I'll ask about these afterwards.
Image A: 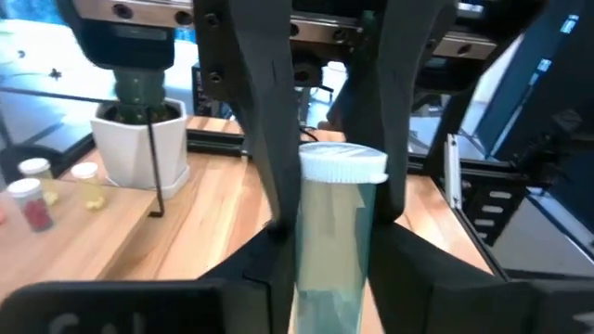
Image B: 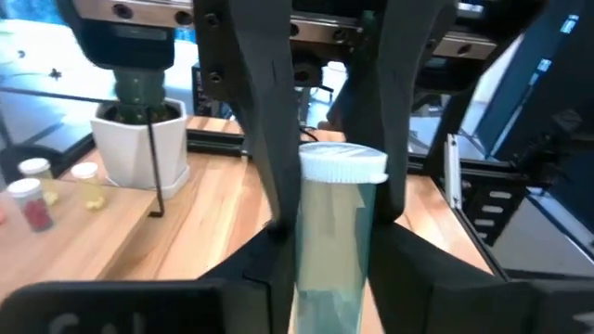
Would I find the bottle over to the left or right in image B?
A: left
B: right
A

